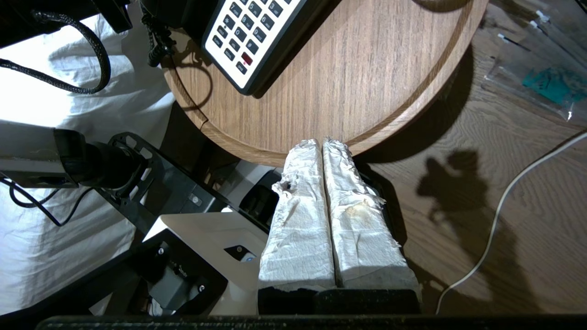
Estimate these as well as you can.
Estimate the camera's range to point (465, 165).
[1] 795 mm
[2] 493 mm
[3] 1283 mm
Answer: [1]
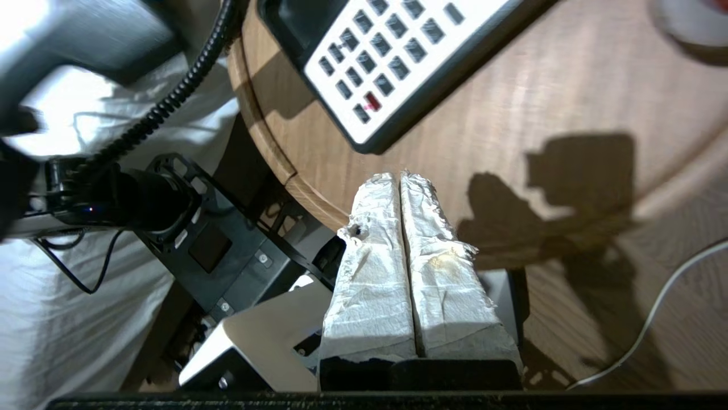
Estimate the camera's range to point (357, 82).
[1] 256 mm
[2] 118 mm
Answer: [1]
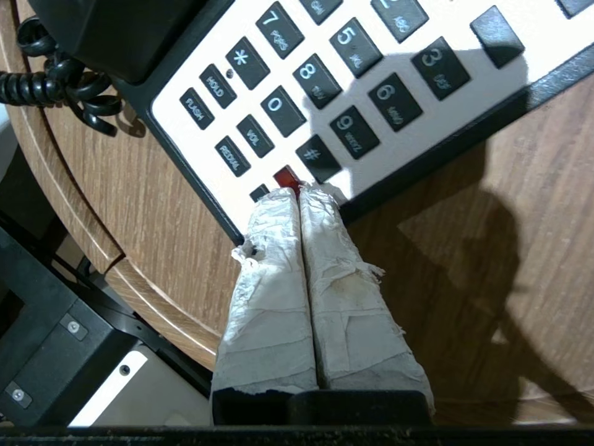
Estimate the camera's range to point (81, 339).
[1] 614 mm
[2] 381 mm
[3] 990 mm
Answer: [2]
